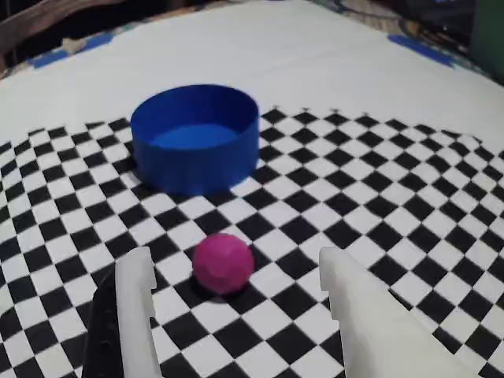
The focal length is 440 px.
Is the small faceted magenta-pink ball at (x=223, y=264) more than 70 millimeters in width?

no

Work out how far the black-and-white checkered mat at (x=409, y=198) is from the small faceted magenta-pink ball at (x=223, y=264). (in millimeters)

156 millimeters

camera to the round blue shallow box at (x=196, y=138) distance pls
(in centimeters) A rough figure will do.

36 centimeters

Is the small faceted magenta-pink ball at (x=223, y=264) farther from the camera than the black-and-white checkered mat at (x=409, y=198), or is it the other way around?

the black-and-white checkered mat

